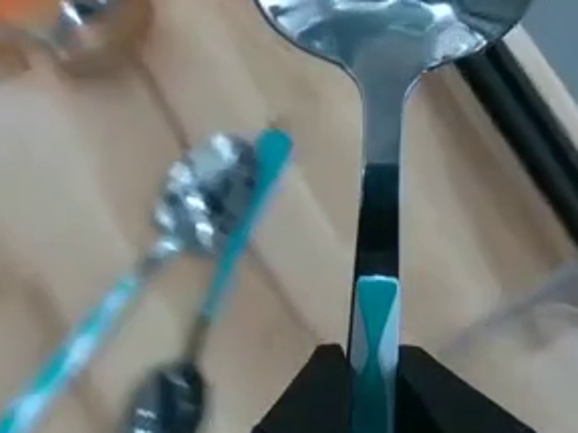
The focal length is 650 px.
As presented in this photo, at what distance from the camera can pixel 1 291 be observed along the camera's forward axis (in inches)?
12.40

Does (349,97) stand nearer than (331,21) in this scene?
No

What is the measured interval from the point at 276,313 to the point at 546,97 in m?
0.166

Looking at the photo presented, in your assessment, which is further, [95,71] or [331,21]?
[95,71]

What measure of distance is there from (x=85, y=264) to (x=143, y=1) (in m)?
0.131

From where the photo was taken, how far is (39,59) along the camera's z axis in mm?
344

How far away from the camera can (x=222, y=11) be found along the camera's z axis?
34.7 centimetres

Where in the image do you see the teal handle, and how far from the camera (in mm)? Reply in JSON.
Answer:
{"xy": [375, 323], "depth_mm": 98}

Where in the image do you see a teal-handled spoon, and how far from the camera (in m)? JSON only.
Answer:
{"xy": [375, 154], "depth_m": 0.097}

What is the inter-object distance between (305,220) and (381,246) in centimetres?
22.0

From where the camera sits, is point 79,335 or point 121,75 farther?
point 121,75

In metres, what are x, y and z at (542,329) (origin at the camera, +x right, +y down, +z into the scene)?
(0.120, 0.053, 0.300)

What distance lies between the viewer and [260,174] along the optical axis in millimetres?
317

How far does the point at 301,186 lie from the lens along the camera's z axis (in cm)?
32.2

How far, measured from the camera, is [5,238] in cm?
32.1

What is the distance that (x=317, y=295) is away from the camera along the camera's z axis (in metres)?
0.309

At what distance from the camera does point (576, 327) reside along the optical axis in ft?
0.982

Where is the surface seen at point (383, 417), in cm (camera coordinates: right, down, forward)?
(1.4, 3.0, 9.6)
